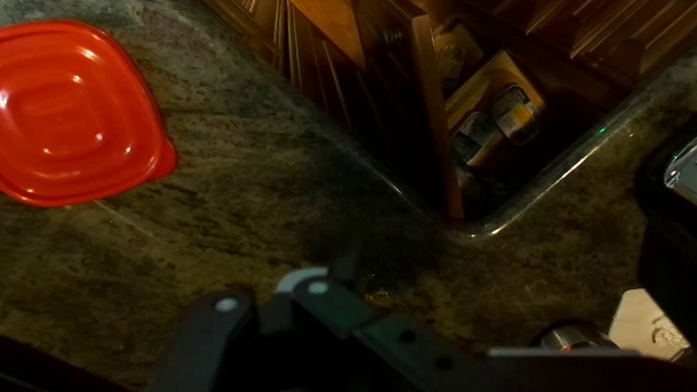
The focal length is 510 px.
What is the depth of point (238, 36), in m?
0.459
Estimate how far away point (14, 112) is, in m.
0.438
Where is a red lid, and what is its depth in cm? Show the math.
Position in the image: (61, 113)
Opposite edges: (22, 23), (86, 202)
Size in pixels = √((86 - 22)² + (202 - 23)²) = 190 px
Actual size ≈ 16.0 cm
Distance from the camera = focal length × actual size / size in pixels = 510 × 16.0 / 190 = 42.9 cm
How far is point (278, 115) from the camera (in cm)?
48.4
